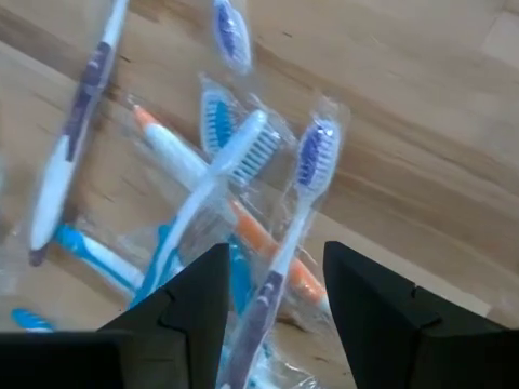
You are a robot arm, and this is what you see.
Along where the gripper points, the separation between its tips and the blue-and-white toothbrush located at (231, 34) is 0.077 m.
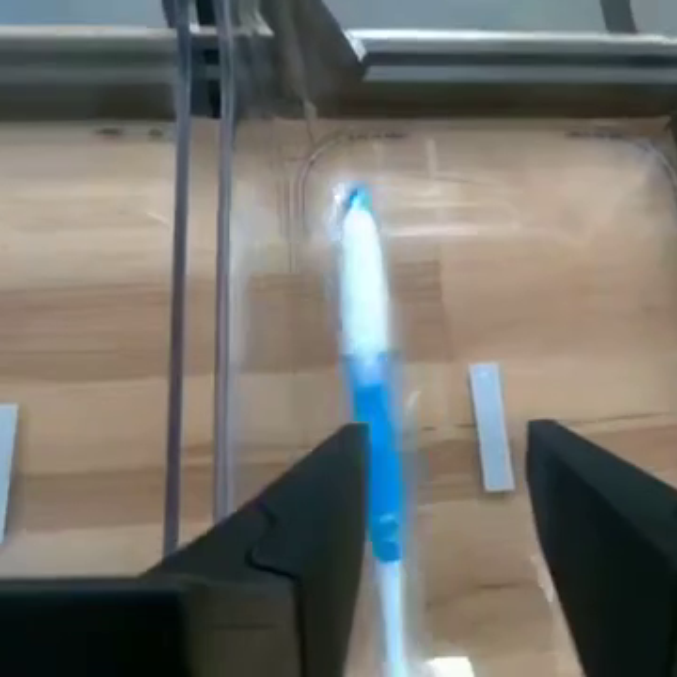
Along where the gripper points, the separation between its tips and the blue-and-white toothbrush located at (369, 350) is 0.075 m.
